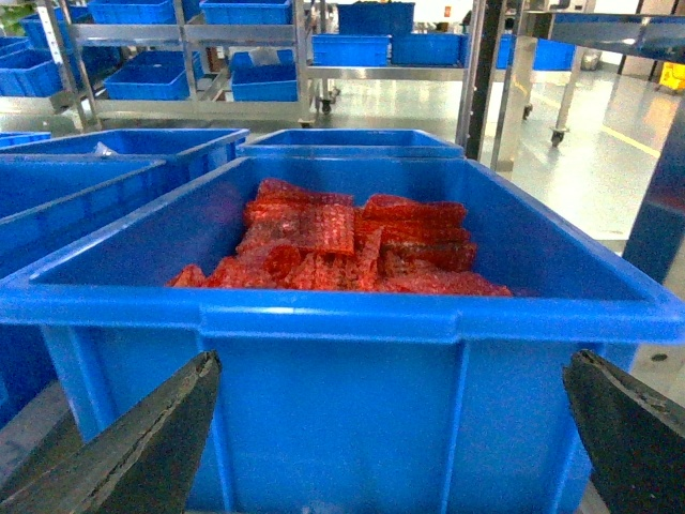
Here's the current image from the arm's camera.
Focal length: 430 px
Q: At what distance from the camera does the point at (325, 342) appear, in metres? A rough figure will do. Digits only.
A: 0.21
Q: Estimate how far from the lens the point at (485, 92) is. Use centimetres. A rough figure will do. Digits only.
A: 86
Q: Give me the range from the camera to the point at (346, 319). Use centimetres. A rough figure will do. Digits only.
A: 19
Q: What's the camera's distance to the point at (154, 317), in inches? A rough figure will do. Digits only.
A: 8
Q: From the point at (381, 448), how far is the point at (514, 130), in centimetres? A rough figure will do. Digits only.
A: 80
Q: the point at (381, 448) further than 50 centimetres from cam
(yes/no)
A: No.
